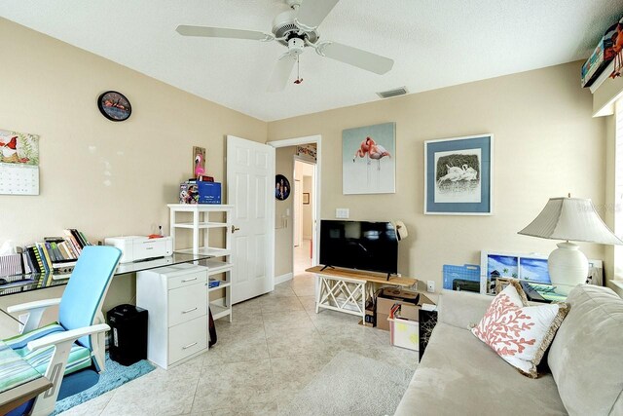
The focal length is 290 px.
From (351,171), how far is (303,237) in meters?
6.52

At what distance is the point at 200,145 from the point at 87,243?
156 cm

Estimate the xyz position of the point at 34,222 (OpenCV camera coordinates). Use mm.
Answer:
(-2051, 108, 2150)

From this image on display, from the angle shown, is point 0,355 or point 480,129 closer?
point 0,355

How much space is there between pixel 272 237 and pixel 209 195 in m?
1.38

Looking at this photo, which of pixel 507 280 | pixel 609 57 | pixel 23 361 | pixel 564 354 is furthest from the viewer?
pixel 507 280

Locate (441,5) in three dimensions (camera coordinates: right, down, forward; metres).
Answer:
(0.81, -1.26, 1.81)

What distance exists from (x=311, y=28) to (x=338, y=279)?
2.42 metres

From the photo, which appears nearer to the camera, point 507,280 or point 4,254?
point 4,254

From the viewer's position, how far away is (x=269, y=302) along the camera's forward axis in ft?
12.5

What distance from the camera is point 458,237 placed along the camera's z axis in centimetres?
300

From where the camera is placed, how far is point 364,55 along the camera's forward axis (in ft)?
6.06

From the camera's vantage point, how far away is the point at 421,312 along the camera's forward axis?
7.60ft

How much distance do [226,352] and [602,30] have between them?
376cm

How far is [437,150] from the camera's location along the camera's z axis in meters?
3.07

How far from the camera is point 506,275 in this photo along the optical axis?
2715mm

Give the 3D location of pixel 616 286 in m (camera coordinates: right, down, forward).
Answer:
(2.18, 0.56, 2.07)

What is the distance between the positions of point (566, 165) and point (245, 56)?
2.92m

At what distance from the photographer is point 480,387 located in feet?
4.21

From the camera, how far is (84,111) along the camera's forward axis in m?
2.43

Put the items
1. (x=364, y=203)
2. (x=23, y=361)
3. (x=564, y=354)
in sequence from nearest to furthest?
(x=23, y=361)
(x=564, y=354)
(x=364, y=203)

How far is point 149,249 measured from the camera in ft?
8.20
